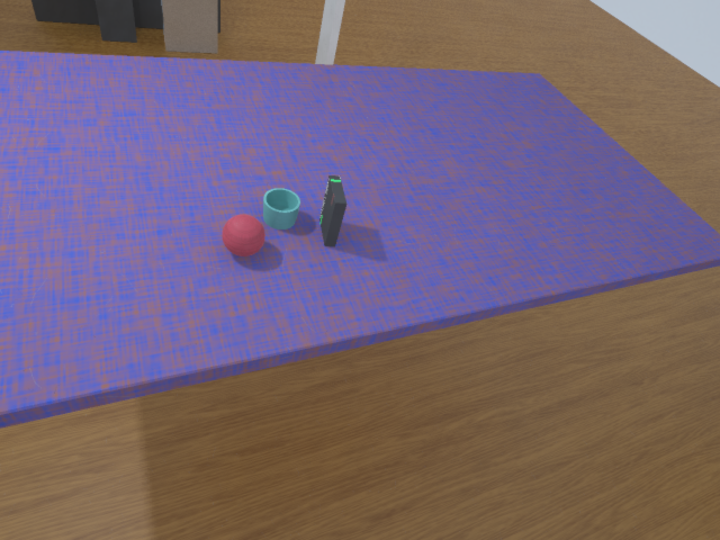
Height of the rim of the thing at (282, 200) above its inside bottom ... 2.9 cm
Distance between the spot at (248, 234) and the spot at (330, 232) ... 11.8 cm
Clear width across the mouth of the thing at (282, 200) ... 4.5 cm
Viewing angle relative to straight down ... 43°
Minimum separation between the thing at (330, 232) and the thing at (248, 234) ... 8.7 cm
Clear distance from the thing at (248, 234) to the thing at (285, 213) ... 3.1 cm
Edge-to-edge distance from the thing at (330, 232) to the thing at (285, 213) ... 3.4 cm
